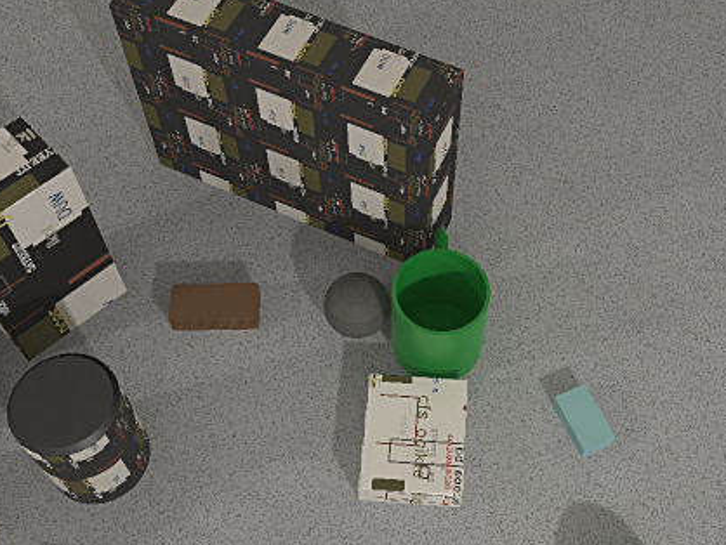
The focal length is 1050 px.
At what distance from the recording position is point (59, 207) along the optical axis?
74.9 cm

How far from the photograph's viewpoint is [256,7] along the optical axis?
2.512 feet

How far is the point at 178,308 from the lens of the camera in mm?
849

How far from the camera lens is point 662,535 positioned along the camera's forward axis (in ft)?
2.515

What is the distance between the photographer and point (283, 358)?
2.778 ft

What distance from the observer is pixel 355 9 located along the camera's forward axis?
40.65 inches

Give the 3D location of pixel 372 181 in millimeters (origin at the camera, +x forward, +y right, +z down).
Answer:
(802, 8, -70)

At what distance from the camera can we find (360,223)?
86.4cm

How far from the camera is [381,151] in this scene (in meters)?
0.764

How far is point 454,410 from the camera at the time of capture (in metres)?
0.790

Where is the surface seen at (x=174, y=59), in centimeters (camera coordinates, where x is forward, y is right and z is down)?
(79.1, -14.0, -15.9)

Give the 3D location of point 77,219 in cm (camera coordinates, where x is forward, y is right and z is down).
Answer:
(77.2, -20.5, -3.9)
